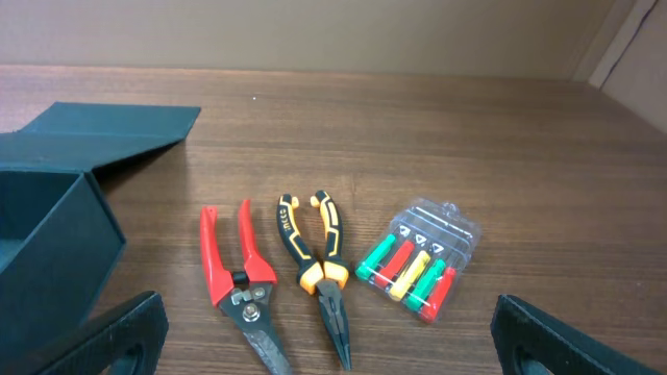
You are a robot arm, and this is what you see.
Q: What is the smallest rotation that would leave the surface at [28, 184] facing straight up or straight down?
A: 88°
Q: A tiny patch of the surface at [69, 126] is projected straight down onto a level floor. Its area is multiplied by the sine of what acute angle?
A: 89°
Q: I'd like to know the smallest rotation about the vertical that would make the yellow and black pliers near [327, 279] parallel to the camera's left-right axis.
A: 71°
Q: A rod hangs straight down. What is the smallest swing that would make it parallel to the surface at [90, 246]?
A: 0°
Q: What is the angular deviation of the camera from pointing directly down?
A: 48°
